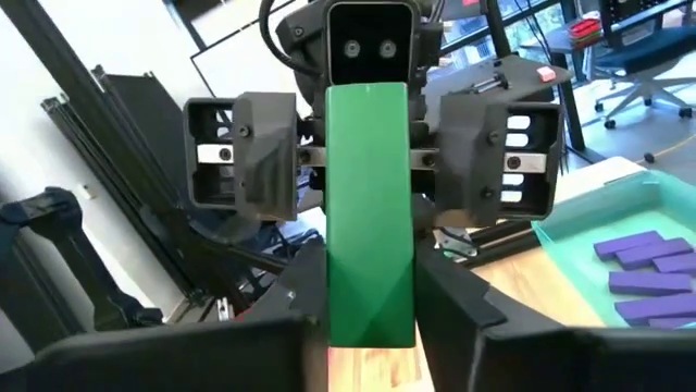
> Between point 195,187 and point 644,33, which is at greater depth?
point 644,33
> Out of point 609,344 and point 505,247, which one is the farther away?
point 505,247
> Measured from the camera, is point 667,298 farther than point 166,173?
Nope.
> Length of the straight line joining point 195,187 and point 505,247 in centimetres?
52.7
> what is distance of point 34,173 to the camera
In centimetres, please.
239.7
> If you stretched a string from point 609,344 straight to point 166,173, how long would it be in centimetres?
263.3
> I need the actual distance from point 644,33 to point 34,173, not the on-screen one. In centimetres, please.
434.5
